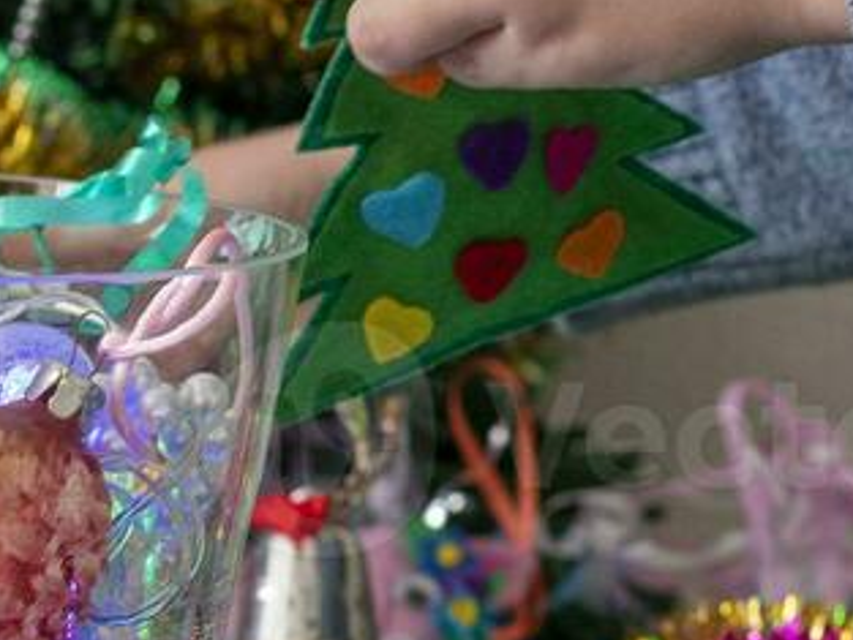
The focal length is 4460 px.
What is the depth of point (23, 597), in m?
0.766
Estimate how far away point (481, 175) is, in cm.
92.3
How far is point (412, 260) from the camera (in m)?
0.917
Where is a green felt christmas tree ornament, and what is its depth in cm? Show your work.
Location: (475, 213)
Edge pixels: (312, 246), (693, 132)
Span in pixels = √((693 - 312)² + (246 - 132)²) = 398 px
True span ≈ 8.2 cm
Distance from the camera = focal length · true span / span in pixels = 4460 · 8.2 / 398 = 91.9 cm
